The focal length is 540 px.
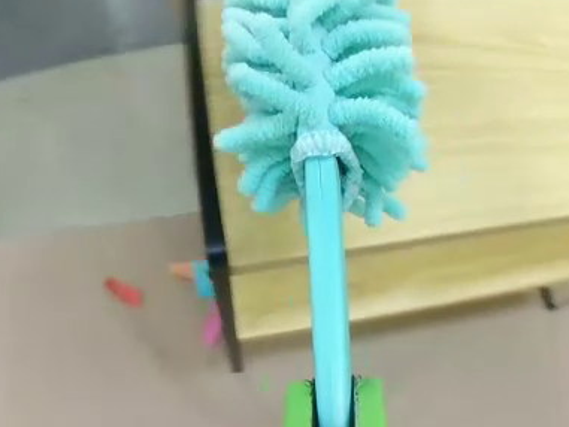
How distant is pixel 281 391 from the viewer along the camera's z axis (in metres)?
0.574

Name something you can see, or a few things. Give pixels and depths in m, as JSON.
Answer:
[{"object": "top board", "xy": [532, 114], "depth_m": 0.326}, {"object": "fluffy teal duster", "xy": [315, 55], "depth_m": 0.143}]

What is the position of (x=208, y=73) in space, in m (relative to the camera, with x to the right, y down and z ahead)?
(-0.047, -0.087, 0.328)

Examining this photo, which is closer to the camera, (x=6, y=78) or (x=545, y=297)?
(x=545, y=297)

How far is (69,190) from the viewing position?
64.33 inches

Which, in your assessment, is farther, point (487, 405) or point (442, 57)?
point (487, 405)

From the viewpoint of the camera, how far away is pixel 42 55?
71.76 inches

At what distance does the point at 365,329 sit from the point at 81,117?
4.815 ft

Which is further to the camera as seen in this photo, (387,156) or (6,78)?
(6,78)

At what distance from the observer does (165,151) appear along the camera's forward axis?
1695 mm

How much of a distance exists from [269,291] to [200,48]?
0.214 metres

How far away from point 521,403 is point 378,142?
0.557 meters

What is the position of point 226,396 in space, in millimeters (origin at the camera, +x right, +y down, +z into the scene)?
(-65, 199, 568)

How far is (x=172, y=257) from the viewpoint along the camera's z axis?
0.637m

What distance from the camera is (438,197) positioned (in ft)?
0.976

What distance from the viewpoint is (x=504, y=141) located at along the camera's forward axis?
31.6cm

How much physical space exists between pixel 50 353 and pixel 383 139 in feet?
1.824

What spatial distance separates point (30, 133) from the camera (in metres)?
1.730
